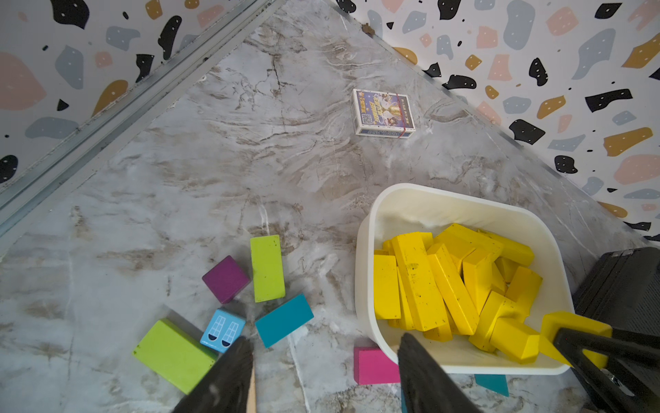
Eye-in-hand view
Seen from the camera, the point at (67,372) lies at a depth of 18.3 cm.
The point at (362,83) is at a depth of 34.7 cm.
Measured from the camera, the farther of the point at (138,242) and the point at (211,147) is the point at (211,147).
